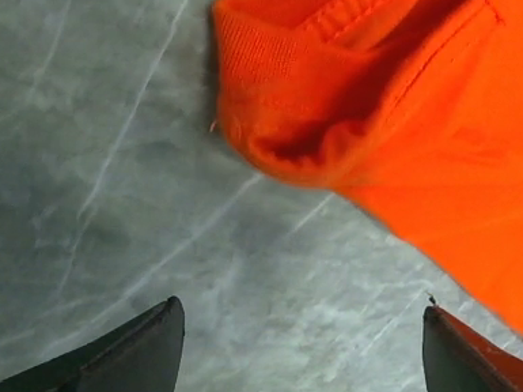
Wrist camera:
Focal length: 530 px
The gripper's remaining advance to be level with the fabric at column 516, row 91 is 104mm.
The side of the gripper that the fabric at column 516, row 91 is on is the right.
